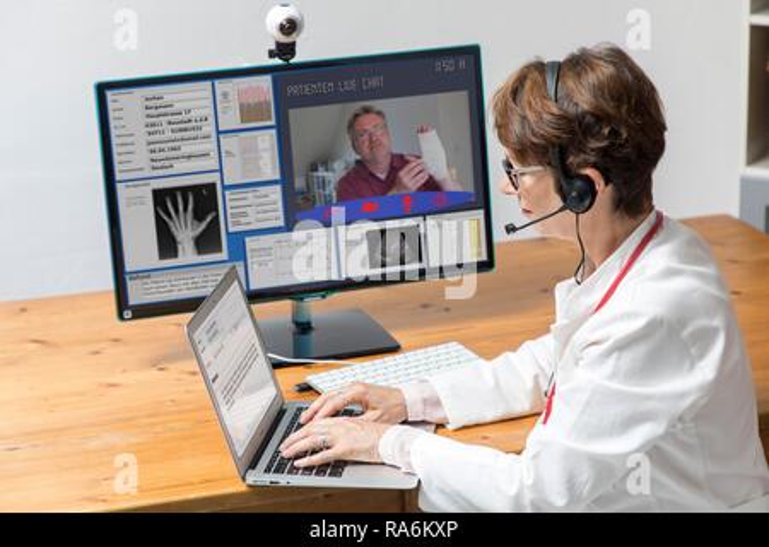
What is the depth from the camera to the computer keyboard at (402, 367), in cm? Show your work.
Edge pixels: (312, 389), (474, 353)
Real size across the line of sight ≈ 26.6 cm
Size in the image = √((474 − 312)² + (389 − 353)²) = 166 px
Focal length ≈ 1310 px
Depth = focal length × real size / size in the image = 1310 × 26.6 / 166 = 209.9 cm
